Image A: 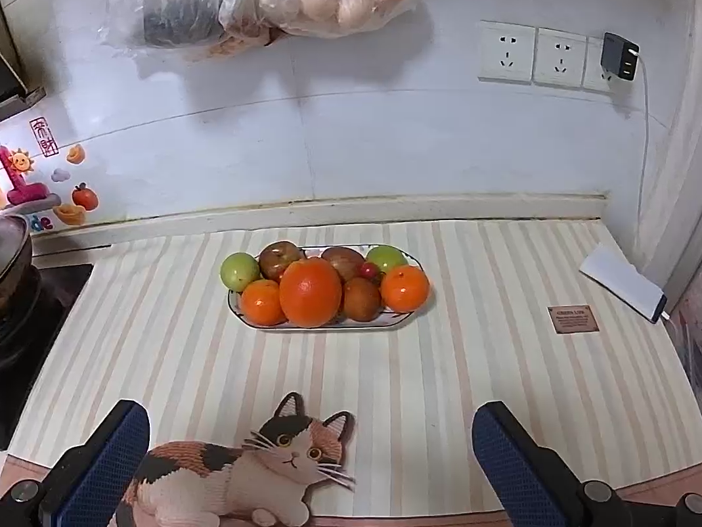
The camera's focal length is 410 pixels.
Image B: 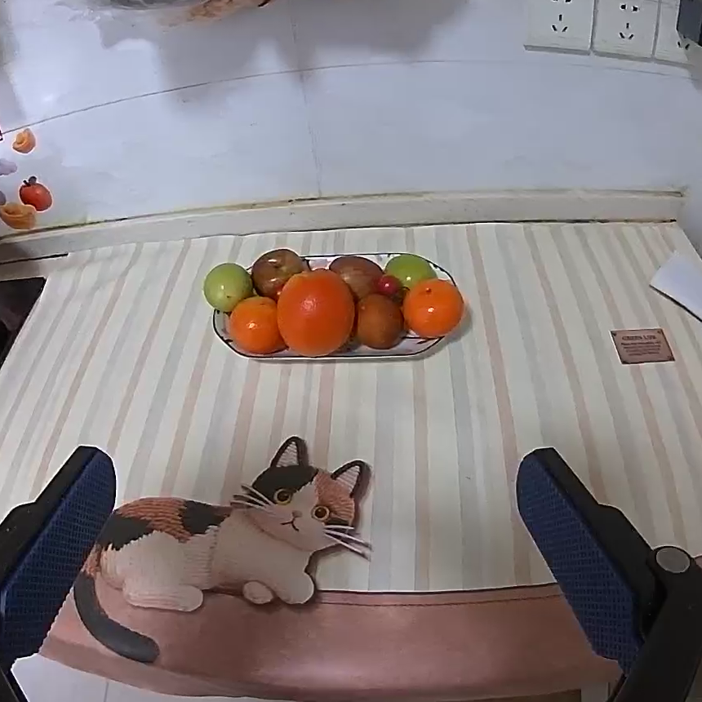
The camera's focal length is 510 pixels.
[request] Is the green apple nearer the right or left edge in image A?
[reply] left
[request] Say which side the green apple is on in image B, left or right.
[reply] left
